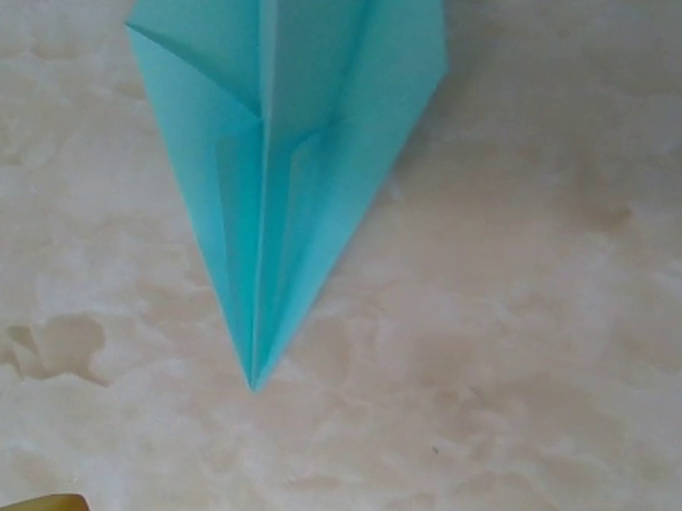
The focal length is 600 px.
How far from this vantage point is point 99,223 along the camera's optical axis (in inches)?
9.63

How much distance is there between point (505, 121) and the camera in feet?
0.738

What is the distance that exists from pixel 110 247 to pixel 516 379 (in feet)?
0.541

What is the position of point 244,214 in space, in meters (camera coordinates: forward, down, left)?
(0.221, -0.015, 0.034)

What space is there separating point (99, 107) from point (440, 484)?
197 mm

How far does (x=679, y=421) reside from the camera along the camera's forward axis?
208 millimetres

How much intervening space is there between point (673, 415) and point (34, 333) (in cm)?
24.9

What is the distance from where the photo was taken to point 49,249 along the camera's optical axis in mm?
247

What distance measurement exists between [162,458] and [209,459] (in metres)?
0.019

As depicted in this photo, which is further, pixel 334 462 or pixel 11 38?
pixel 11 38

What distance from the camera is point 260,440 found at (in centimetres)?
23.0

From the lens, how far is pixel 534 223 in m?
0.221

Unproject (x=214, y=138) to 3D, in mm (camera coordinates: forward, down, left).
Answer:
(221, -41, 45)

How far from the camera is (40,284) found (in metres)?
0.246

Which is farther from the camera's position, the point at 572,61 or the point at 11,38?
the point at 11,38

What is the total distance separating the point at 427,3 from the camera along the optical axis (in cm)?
21.1

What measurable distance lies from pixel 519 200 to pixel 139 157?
14.8 centimetres

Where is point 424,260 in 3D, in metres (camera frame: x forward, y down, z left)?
(0.226, 0.002, -0.032)

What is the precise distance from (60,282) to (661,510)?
0.810ft

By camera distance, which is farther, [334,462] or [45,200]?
[45,200]

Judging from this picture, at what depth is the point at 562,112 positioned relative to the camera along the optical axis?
0.222 metres
